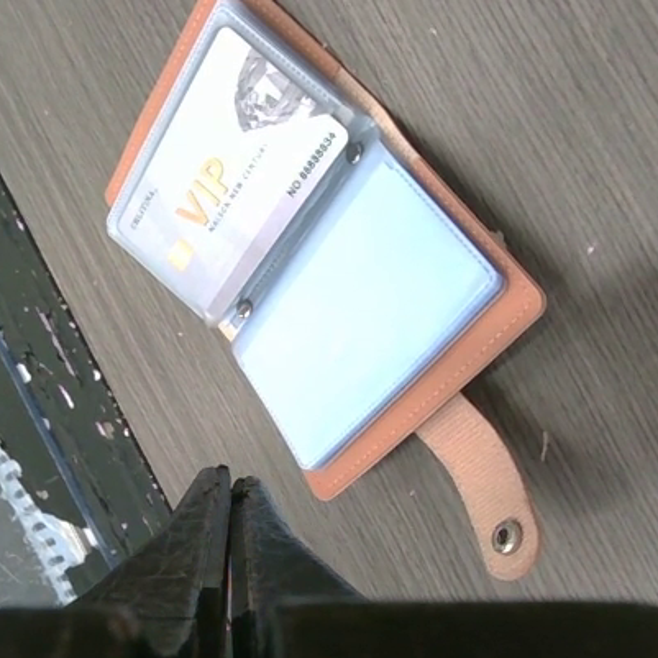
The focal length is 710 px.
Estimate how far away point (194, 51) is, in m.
0.230
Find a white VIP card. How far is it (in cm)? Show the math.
Pixel: (250, 146)
Endpoints: (164, 132), (288, 224)
Span in pixels = sqrt((288 - 164)**2 + (224 - 132)**2) = 154 px
Actual span ~ 5.4 cm
Distance = focal length * actual span / span in pixels = 710 * 5.4 / 154 = 24.9 cm
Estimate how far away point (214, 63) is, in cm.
22.6
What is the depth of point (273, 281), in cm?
24.9
